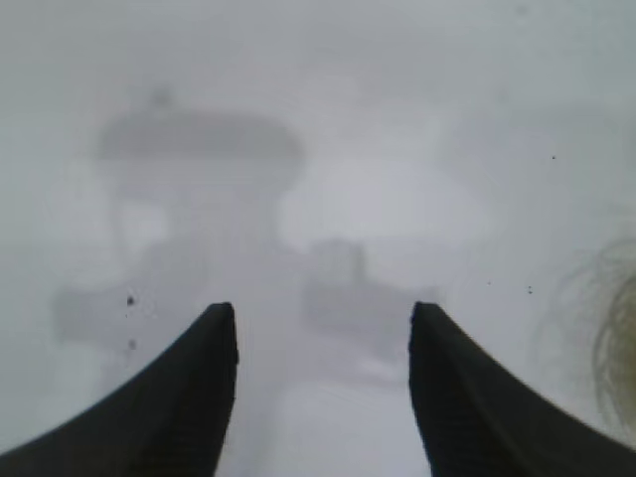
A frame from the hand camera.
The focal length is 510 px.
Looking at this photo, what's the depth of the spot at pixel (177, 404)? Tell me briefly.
The spot at pixel (177, 404) sits about 0.079 m away.
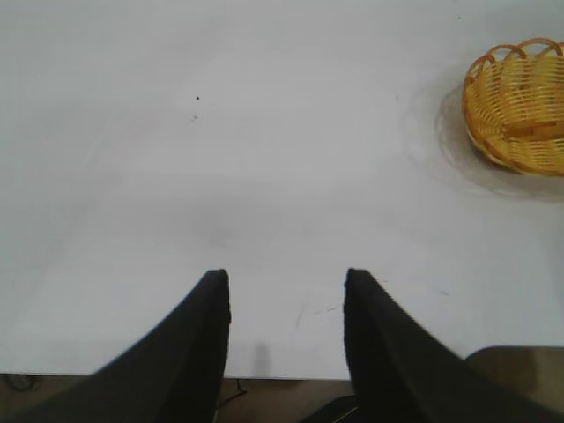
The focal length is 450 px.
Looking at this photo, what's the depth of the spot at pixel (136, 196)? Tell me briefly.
The spot at pixel (136, 196) sits about 0.374 m away.
